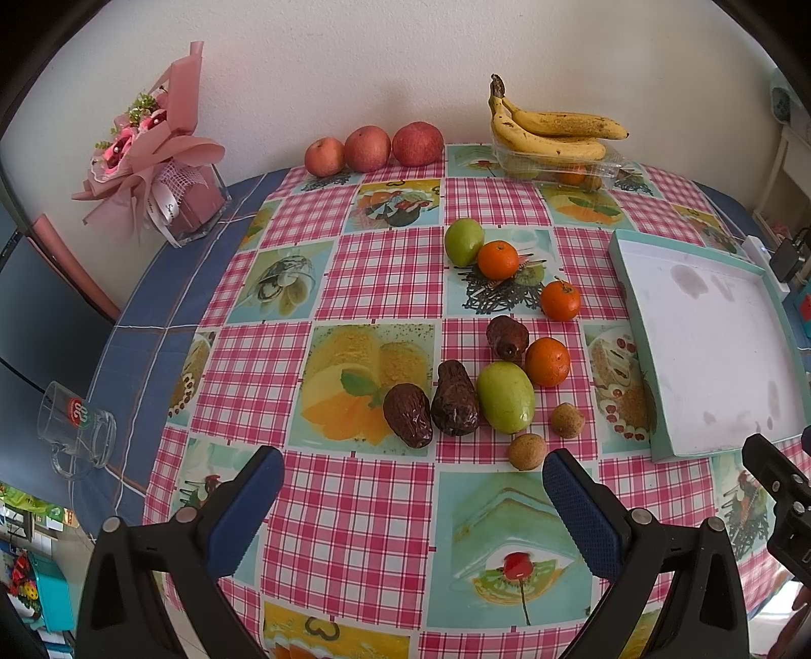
Splitting the image with a vertical line between the wrinkled dark date at [406, 410] and the orange at [547, 362], is the orange at [547, 362] in the left or right part?
Answer: Right.
Turning the camera which way, right or left, would succeed in moving the orange at [547, 362] toward the centre of the frame?
Answer: Right.
